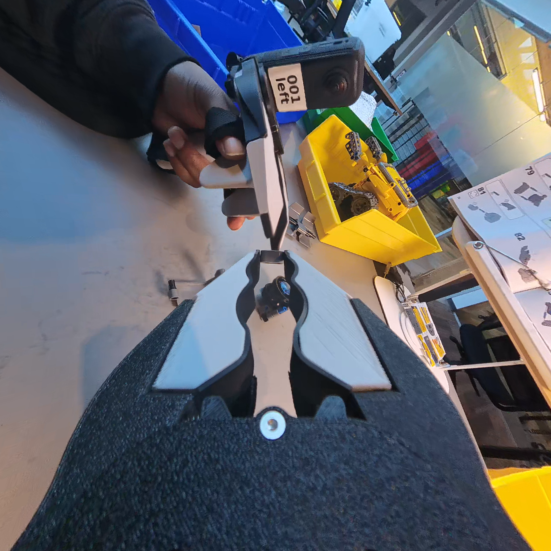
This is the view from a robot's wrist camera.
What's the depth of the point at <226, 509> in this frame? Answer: roughly 0.040 meters
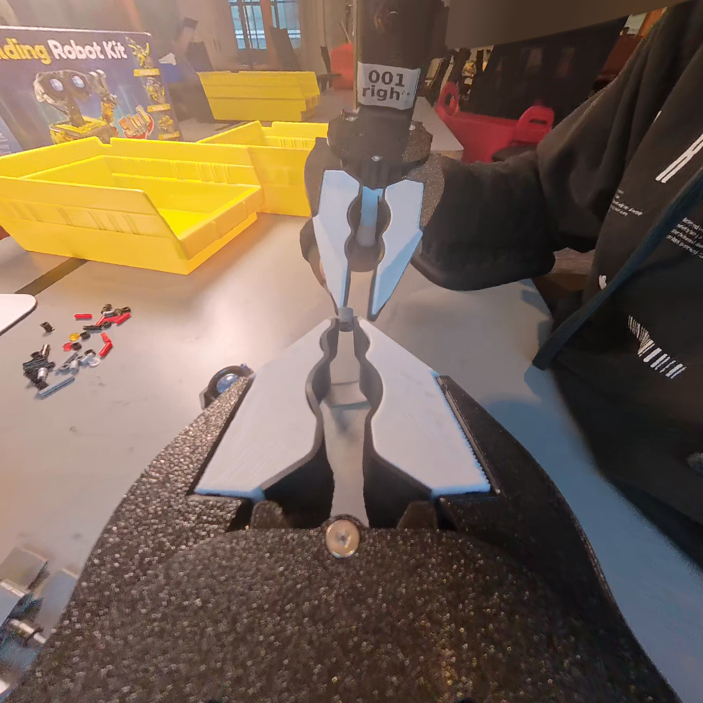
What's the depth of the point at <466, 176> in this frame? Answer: roughly 0.303 meters
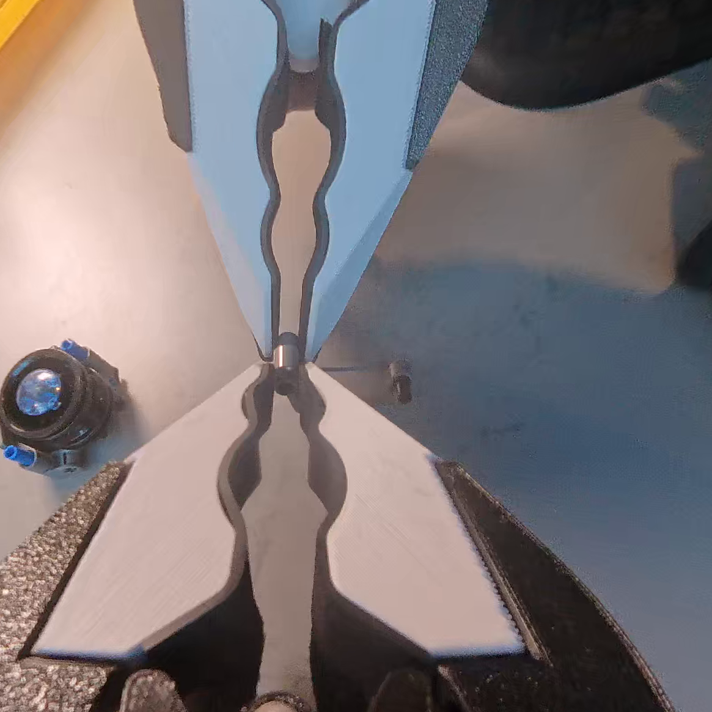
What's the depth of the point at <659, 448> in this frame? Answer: roughly 0.183 meters
